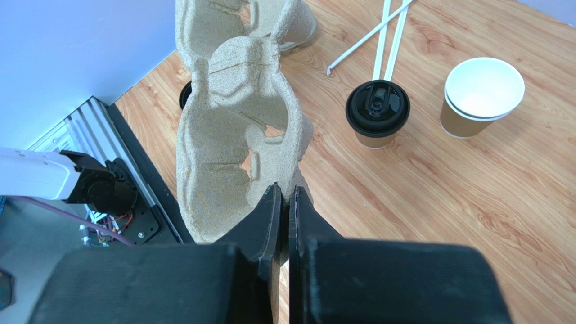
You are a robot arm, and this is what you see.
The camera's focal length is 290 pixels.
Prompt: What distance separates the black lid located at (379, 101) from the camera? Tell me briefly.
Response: The black lid located at (379, 101) has a depth from the camera of 408 millimeters.

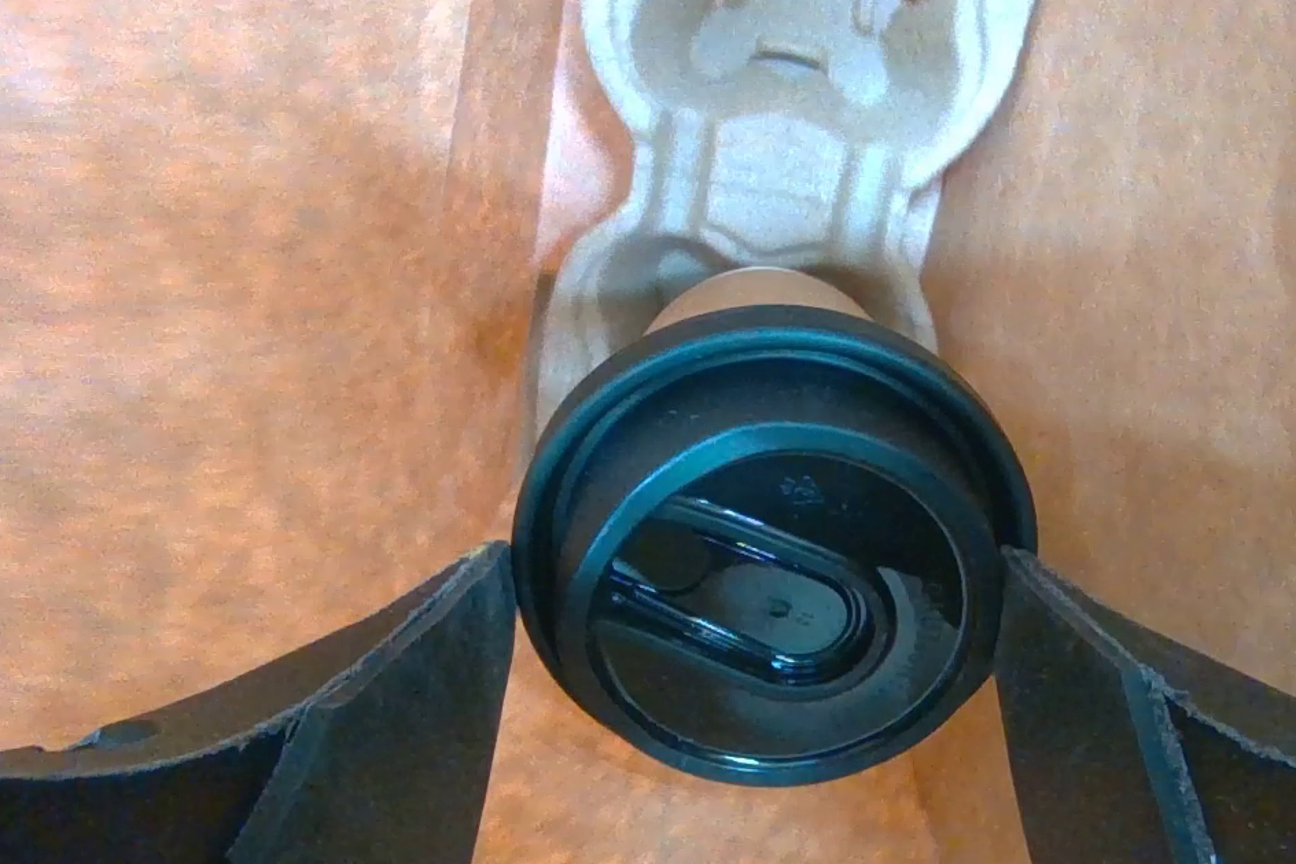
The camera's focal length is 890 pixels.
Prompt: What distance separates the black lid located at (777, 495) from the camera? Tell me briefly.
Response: The black lid located at (777, 495) has a depth from the camera of 132 millimeters.

